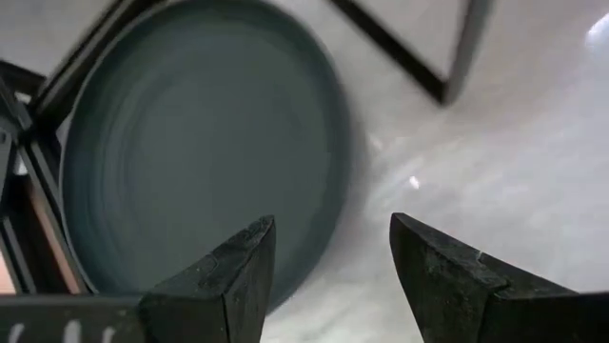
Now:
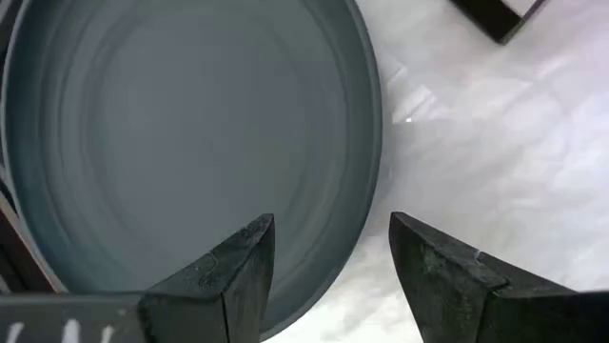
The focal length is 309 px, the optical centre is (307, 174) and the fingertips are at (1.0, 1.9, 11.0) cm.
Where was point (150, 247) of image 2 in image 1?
[158, 251]
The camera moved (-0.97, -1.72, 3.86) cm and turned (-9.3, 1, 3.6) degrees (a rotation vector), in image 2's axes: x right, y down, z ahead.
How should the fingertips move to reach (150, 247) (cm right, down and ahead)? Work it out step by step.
Match in image 1: (158, 251)
Lens distortion: small
Without the rotation = (158, 251) rotated by (9.3, -1, -3.6) degrees = (159, 209)
Shift in y = 209 − 247 = -38 px
Pixels from centre = 209 − 174 = 35 px
Depth = (focal length × move down − pixels from centre × move ahead) / shift = (309 × (-1.72) − 35 × 3.86) / (-38) = (-531.48 − 135.1) / (-38) = -666.58 / (-38) = 17.5 cm
Right of the camera = (x − centre x) × depth / focal length = (150 − 307) × 17.5 / 309 = -8.9 cm
Down from the camera = (y − centre y) × depth / focal length = (247 − 174) × 17.5 / 309 = 4.1 cm
Offset = (right, down, depth) − fingertips = (-8.9, 4.1, 17.5) − (1.0, 1.9, 11.0) = (-9.9, 2.2, 6.5) cm
Between the fingers? no
